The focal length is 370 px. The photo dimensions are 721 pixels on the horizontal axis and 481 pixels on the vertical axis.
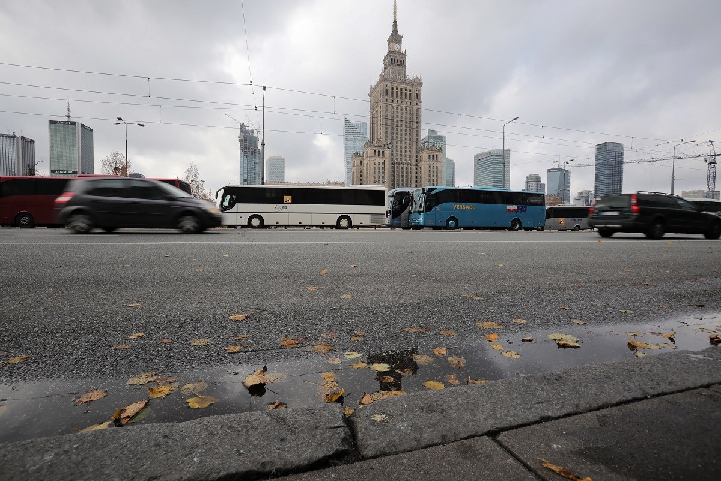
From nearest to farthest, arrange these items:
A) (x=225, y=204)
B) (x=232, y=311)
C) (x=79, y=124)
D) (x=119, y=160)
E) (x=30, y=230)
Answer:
(x=232, y=311) < (x=30, y=230) < (x=225, y=204) < (x=119, y=160) < (x=79, y=124)

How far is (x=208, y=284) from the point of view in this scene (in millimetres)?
4027

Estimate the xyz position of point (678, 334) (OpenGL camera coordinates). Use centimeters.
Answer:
(242, -72, -284)

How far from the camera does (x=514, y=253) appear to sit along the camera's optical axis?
7.17 metres

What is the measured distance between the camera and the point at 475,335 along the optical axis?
2693mm

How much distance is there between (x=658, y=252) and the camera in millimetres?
7703

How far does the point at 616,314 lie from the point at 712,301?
148 cm

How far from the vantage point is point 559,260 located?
6.28 meters

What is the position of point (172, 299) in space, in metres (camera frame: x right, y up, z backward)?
(-1.72, -0.53, -3.41)

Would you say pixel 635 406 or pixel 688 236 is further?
pixel 688 236

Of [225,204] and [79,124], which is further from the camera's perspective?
[79,124]

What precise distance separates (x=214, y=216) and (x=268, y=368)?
11.0 m

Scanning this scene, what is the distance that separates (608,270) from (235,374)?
541 cm

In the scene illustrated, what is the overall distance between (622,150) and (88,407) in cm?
5579

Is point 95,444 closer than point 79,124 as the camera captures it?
Yes

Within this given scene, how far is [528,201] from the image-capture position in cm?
2777

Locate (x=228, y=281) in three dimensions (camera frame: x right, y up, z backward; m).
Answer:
(-1.49, -0.46, -4.20)

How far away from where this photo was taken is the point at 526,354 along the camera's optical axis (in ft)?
7.88

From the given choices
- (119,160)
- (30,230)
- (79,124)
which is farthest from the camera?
(79,124)

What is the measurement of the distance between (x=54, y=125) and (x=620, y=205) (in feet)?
309

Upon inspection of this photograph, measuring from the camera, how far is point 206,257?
6.07 meters

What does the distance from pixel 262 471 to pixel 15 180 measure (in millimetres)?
25859

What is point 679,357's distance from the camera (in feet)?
6.89
